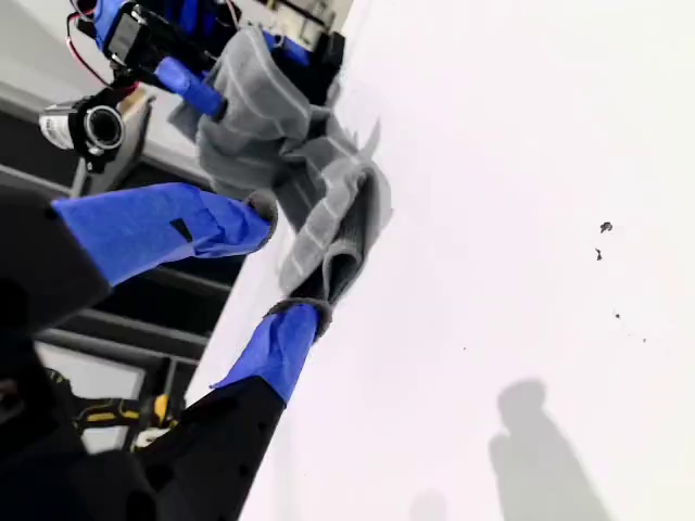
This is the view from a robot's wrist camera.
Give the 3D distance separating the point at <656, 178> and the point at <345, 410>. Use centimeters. 17.8 centimeters.
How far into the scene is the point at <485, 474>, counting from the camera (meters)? 0.148 meters.
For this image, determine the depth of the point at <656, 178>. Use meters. 0.127 meters.
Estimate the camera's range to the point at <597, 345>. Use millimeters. 127 millimeters.
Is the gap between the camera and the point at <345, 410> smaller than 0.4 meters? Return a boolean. True
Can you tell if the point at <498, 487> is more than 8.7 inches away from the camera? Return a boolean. False
